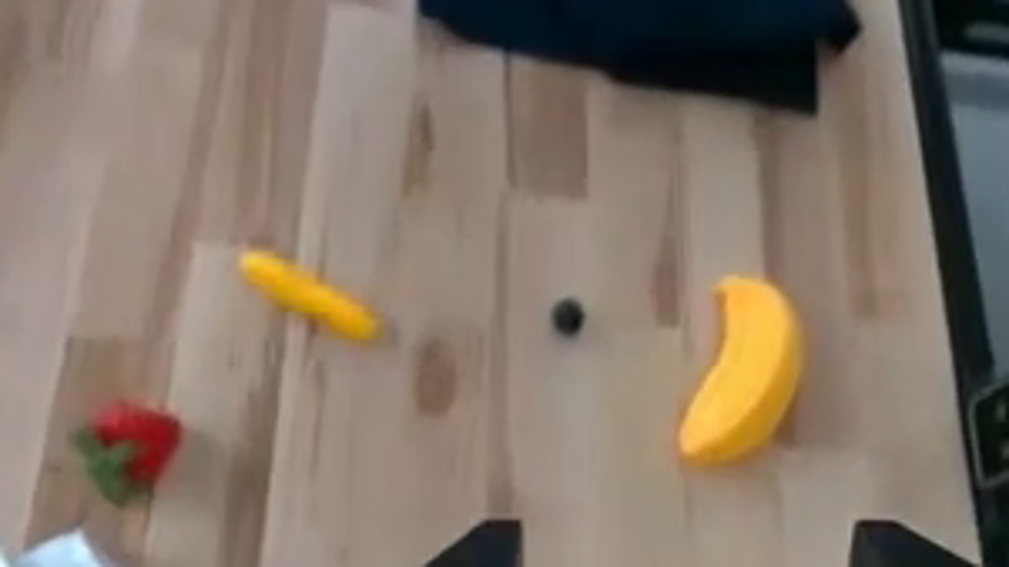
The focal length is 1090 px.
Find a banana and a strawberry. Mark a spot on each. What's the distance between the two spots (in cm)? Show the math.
Banana: pixel (745, 394), depth: about 47.1 cm
Strawberry: pixel (125, 444), depth: about 40.5 cm
Offset in the image plane: about 24.1 cm
Depth offset = 47.1 - 40.5 = 6.6 cm
Distance = sqrt(offset in the image plane^2 + depth offset^2) = sqrt(24.1^2 + 6.6^2) = 25.0 cm
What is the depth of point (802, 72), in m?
0.59
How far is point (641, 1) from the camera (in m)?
0.54
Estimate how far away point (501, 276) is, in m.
0.50
